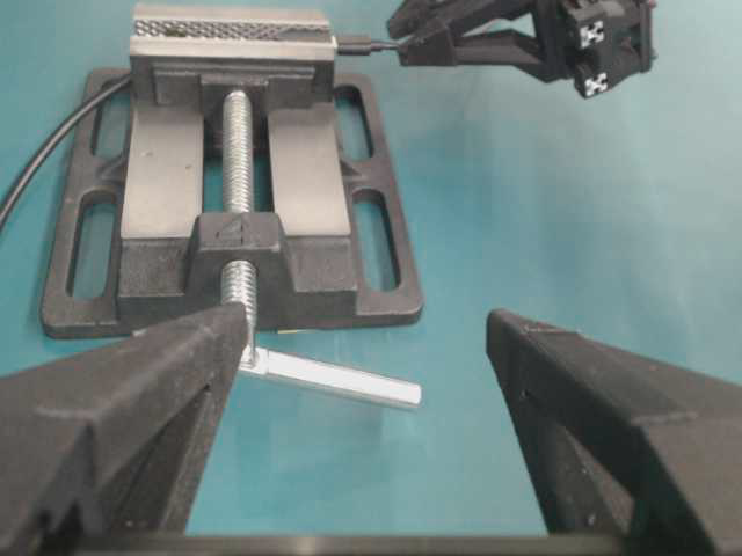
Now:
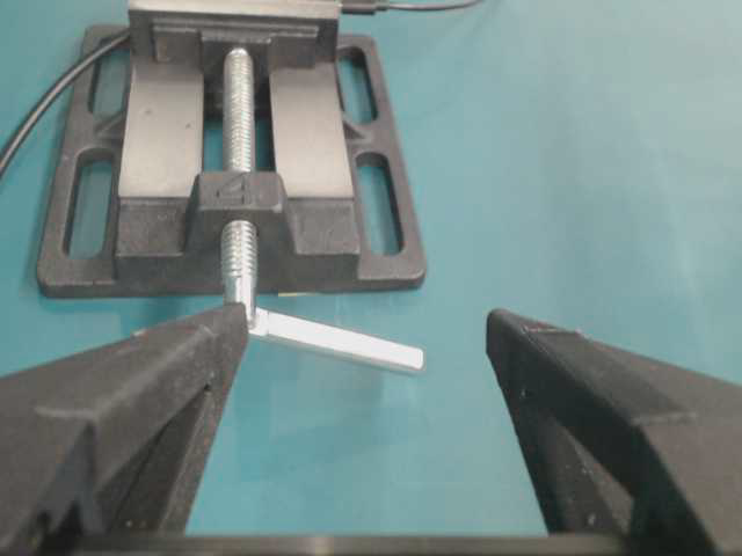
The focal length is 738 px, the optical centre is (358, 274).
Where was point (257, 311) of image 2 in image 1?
[257, 349]
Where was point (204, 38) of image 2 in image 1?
[204, 81]
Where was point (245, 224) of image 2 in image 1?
[244, 263]
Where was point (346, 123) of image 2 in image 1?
[342, 161]
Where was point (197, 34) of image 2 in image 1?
[197, 77]
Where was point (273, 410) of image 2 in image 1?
[273, 447]
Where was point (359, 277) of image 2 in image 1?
[358, 313]
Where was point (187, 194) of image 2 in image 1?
[187, 234]
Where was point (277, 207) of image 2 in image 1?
[276, 247]
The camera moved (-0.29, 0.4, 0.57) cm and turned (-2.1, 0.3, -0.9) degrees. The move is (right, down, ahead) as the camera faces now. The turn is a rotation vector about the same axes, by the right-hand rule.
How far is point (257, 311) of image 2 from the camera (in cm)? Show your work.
Match in image 1: (257, 349)
Lens distortion: small
With the camera's turn undone = (257, 349) rotated by (2.1, -0.3, 0.9) degrees = (252, 320)
Parallax in y = 320 − 311 = 9 px, too small to triangulate
Depth by eye ≈ 27.2 cm
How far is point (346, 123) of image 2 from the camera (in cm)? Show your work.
Match in image 1: (342, 161)
Lens distortion: small
With the camera's turn undone = (342, 161) rotated by (2.1, -0.3, 0.9) degrees = (340, 133)
Parallax in y = 133 − 123 = 10 px
Pixels from centre = 133 − 274 = -141 px
Depth = (focal length × move down − pixels from centre × move ahead) / parallax = (738 × 0.4 − (-141) × 0.57) / 10 = (295.2 − (-80.37)) / 10 = 375.57 / 10 = 37.6 cm
